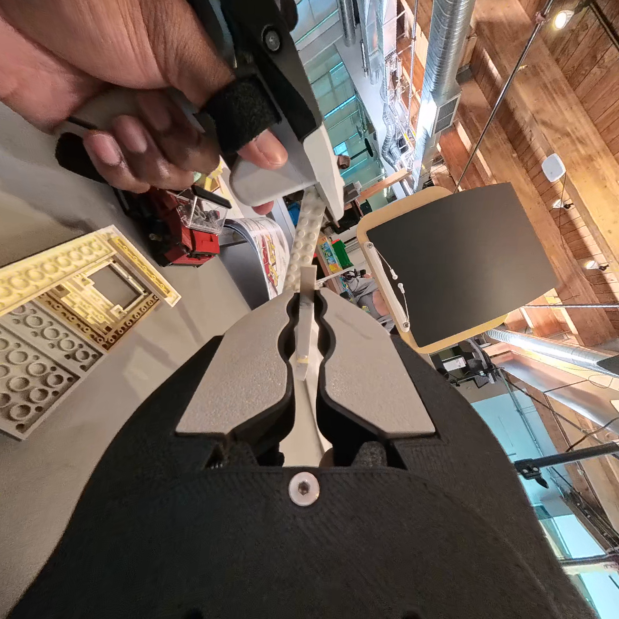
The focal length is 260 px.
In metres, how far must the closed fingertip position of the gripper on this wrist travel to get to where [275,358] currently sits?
0.065

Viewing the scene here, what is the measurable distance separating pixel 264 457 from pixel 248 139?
23.4 cm

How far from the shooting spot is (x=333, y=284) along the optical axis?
1.794 m

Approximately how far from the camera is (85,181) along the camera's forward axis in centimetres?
18.4

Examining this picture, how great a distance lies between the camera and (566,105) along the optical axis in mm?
2635

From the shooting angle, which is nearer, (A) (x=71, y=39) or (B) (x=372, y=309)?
(A) (x=71, y=39)

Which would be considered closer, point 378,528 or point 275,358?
point 378,528

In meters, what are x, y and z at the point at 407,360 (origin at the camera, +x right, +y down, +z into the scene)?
(0.032, 0.017, 0.084)

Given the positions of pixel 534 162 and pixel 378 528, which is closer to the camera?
pixel 378 528

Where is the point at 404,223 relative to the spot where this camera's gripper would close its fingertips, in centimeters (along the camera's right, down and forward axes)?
(21.4, -18.5, 43.8)

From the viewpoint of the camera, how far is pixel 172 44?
10.1 centimetres

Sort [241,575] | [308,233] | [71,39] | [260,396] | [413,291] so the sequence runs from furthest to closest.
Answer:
[413,291] > [308,233] > [71,39] > [260,396] > [241,575]

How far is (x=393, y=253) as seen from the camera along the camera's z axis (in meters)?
0.577

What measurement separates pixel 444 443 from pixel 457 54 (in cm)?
443.8

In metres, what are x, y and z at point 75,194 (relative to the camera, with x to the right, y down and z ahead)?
(-0.156, -0.076, 0.173)

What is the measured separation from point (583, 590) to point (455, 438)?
8.258 metres

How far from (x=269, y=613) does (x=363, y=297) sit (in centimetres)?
243.1

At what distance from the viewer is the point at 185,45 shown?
102 mm

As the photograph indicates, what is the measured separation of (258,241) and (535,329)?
20.686 ft

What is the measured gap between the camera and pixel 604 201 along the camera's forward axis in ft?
8.388

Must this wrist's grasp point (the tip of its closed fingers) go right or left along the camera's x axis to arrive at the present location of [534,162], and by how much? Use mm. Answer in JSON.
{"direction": "right", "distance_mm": 3046}

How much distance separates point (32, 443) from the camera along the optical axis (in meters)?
0.110

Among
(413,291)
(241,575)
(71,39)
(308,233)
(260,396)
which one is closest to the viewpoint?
(241,575)

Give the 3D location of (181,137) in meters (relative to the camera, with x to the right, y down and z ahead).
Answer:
(-0.065, -0.088, 0.133)

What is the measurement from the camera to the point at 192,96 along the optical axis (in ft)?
0.373

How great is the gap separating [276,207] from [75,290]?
1.752ft

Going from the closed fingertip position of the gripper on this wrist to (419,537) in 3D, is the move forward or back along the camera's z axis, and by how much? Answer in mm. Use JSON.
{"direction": "back", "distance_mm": 101}
